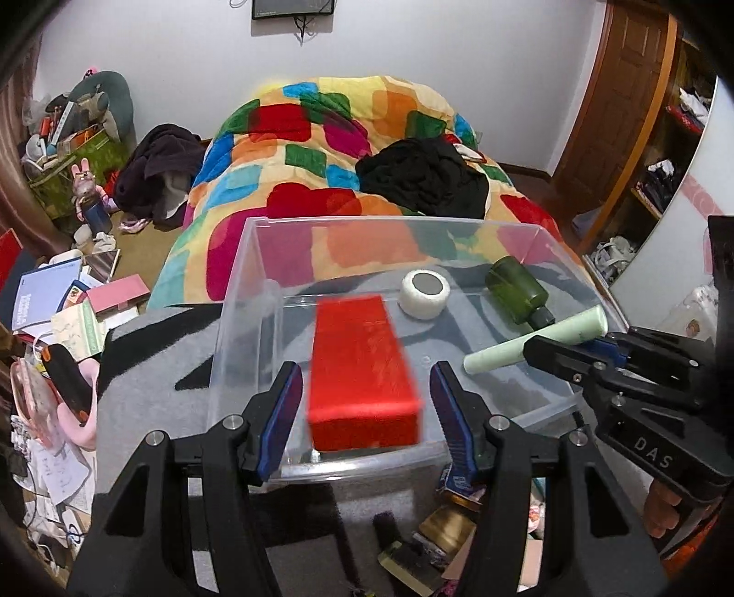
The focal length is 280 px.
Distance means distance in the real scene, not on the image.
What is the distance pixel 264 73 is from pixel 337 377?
160.2 cm

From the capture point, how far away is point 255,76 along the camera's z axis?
1063mm

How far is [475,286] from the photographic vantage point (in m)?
0.26

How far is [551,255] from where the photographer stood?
0.21m

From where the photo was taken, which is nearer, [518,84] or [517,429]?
[517,429]

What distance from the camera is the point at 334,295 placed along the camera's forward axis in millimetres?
237

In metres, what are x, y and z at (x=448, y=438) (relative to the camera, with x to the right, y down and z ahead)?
(0.027, 0.048, 0.083)

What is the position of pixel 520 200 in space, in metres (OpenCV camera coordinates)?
(0.389, -0.243, 0.612)

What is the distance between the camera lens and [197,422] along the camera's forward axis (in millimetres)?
141

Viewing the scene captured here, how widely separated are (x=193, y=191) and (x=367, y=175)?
16.50 inches

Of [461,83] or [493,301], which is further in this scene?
[461,83]

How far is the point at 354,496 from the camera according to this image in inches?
5.17

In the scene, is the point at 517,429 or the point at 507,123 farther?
the point at 507,123

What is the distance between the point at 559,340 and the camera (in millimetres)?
131

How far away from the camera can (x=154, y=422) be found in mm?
135

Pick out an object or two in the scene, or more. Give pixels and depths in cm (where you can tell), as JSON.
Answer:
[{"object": "clear bin", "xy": [239, 294]}, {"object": "red box", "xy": [363, 372], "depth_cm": 16.5}]

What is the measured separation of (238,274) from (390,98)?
0.76 metres

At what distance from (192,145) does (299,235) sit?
0.78 metres
